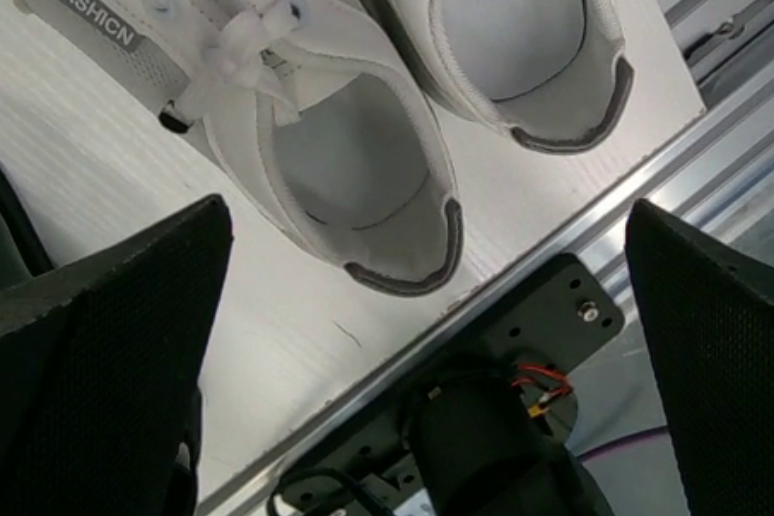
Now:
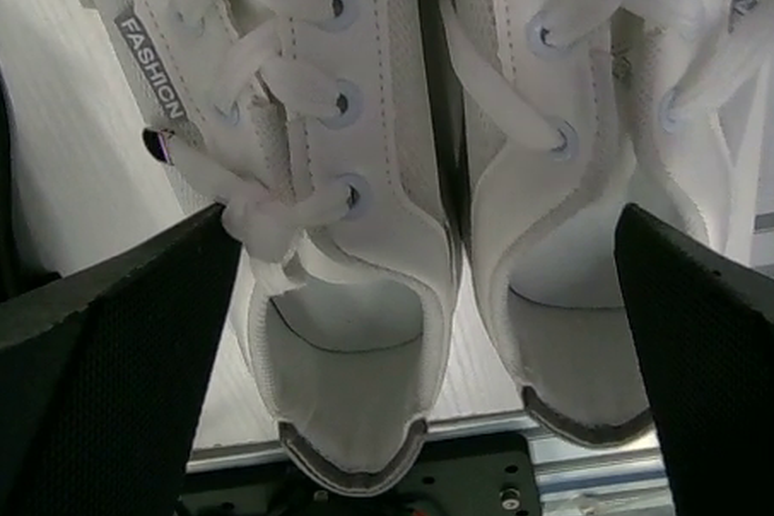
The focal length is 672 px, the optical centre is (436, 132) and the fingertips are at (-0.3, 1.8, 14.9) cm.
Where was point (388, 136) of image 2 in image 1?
out of view
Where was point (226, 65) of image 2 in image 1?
out of view
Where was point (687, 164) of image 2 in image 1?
out of view
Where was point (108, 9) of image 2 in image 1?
out of view
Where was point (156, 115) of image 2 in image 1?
[124, 62]
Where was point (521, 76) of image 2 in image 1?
out of view
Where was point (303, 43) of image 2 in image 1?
out of view
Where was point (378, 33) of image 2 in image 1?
out of view
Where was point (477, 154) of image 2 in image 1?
out of view
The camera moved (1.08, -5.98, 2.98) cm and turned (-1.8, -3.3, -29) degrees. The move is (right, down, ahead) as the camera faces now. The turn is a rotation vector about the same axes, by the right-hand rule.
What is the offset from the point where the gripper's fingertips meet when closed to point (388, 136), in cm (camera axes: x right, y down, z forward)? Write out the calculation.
Same point in image 1: out of view, so can't triangulate
Estimated depth ≈ 13.8 cm
Right of the camera = (x − centre x) × depth ÷ focal length = (388 − 436) × 13.8 ÷ 672 = -1.0 cm
Down from the camera = (y − centre y) × depth ÷ focal length = (136 − 132) × 13.8 ÷ 672 = 0.1 cm
Offset = (right, down, depth) − fingertips = (-1.0, 0.1, 13.8) − (-0.3, 1.8, 14.9) = (-0.7, -1.7, -1.1) cm
Is that point where the fingertips would close? no
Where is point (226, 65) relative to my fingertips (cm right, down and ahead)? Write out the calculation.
Same point in image 1: out of view, so can't triangulate
Estimated depth ≈ 13.4 cm
Right of the camera = (x − centre x) × depth ÷ focal length = (226 − 436) × 13.4 ÷ 672 = -4.2 cm
Down from the camera = (y − centre y) × depth ÷ focal length = (65 − 132) × 13.4 ÷ 672 = -1.3 cm
Offset = (right, down, depth) − fingertips = (-4.2, -1.3, 13.4) − (-0.3, 1.8, 14.9) = (-3.9, -3.1, -1.5) cm
Is that point where the fingertips would close? no
